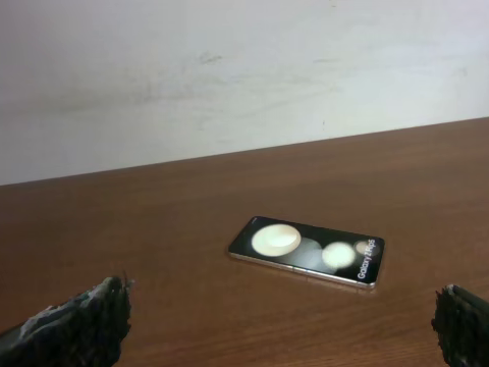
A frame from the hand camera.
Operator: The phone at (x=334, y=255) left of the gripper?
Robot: no
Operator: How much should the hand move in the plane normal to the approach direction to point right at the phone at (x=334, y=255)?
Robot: 0.048 meters to the right, then 0.149 meters down
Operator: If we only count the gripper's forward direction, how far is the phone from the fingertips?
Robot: approx. 0.210 meters
